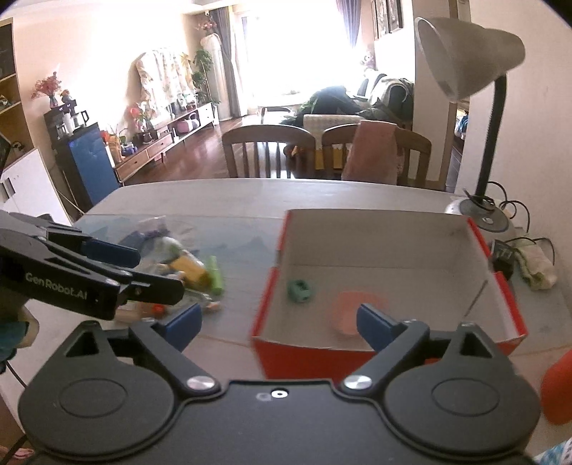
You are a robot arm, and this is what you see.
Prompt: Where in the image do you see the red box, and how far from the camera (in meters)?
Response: (x=357, y=353), 0.199 metres

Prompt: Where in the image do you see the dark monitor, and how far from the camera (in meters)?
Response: I can't spot any dark monitor.

